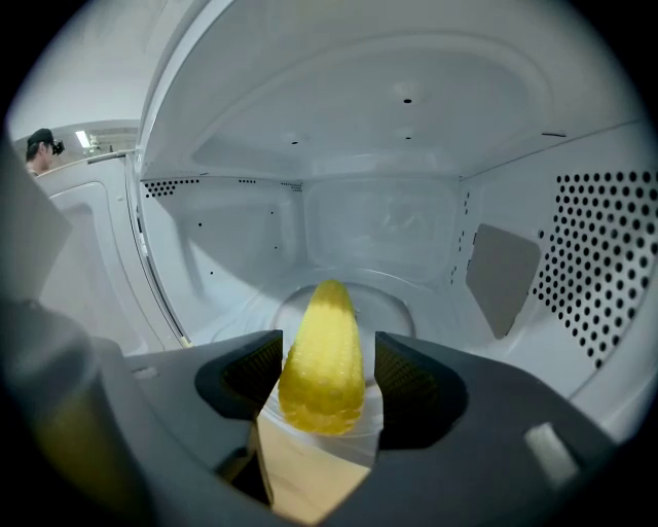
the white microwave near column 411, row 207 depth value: 22.0cm.
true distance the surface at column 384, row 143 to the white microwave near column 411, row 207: 11.4cm.
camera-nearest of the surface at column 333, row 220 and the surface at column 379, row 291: The surface at column 379, row 291.
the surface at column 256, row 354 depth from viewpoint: 6.1cm.
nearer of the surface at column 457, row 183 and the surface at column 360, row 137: The surface at column 360, row 137.
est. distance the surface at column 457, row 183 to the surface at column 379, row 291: 20.0cm.
